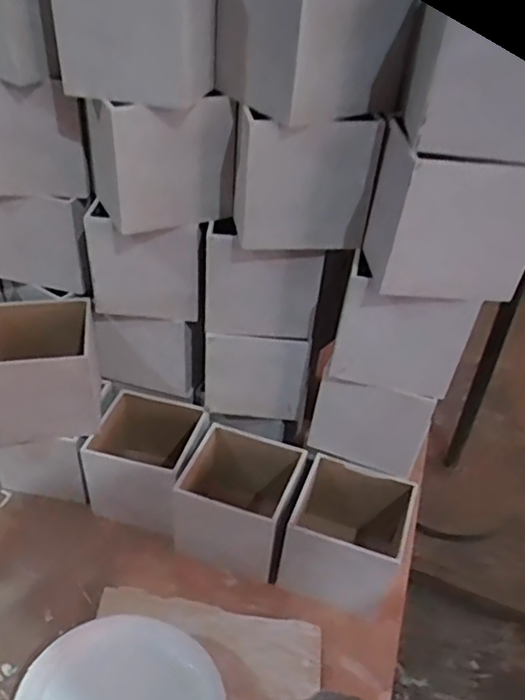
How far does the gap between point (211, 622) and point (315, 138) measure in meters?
0.461

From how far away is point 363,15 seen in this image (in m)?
0.513

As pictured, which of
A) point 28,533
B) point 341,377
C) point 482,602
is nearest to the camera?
point 341,377

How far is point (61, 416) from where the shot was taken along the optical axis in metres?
0.659

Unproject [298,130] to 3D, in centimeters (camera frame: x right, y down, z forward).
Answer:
(2.8, -17.4, 53.7)

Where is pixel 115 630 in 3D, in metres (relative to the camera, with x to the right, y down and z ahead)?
(-0.133, 0.254, 0.530)

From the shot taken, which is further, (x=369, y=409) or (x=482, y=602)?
(x=482, y=602)

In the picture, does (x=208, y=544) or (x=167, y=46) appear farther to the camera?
(x=208, y=544)

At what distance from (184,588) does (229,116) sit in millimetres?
469

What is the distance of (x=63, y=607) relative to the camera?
2.010 feet

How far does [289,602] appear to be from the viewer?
0.628 metres

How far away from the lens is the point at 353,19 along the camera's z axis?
50.6 centimetres

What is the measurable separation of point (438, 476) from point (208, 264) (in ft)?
3.930

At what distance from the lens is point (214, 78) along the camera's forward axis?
0.589m

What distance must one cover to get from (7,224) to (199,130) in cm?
25.9

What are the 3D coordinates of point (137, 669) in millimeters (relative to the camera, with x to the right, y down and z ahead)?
(-109, 281, 511)

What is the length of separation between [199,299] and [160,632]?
33.2 cm

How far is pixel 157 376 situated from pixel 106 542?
201mm

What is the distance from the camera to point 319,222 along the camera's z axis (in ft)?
1.968

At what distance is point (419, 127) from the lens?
0.520 metres

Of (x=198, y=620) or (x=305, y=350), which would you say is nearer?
(x=198, y=620)

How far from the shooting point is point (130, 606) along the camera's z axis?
59.9cm

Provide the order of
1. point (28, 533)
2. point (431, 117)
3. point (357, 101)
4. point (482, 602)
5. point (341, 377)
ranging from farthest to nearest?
point (482, 602) → point (28, 533) → point (341, 377) → point (357, 101) → point (431, 117)
